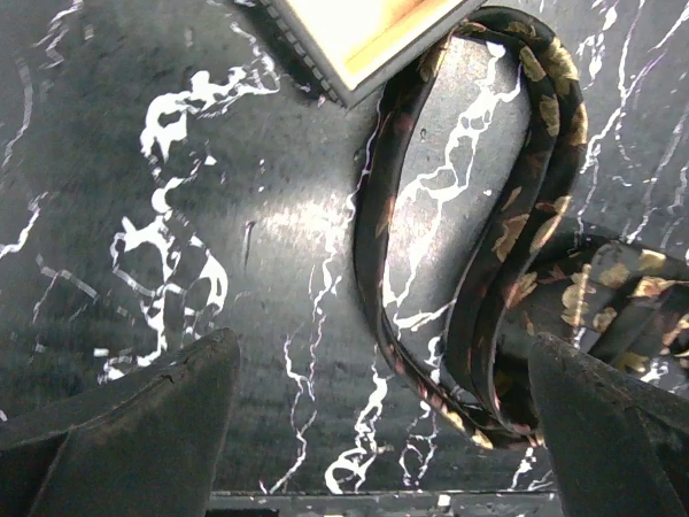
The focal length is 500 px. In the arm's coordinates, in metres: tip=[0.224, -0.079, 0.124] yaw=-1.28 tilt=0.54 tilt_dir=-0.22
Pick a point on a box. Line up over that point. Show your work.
Box: at (350, 63)
Going straight down, the gripper lands at: (323, 232)
Offset right in the picture: about 0.007 m
Offset up in the picture: about 0.076 m
Picture right, in the arm's axes = (cos(yaw), sin(yaw)) = (cos(-1.28), sin(-1.28)) = (0.287, -0.958)
Picture up, in the arm's axes = (-sin(yaw), cos(yaw)) = (0.958, 0.287)
Move = offset right * picture right + offset up * picture up = 0.007 * (0.287, -0.958) + 0.076 * (0.958, 0.287) = (0.075, 0.015) m
Goal = tip + move = (0.224, -0.079) + (0.075, 0.015) = (0.299, -0.064) m
Length of the move = sqrt(0.075^2 + 0.015^2) = 0.076 m
Lined up before moving (within 0.02 m)? 0.076 >= 0.02, so no
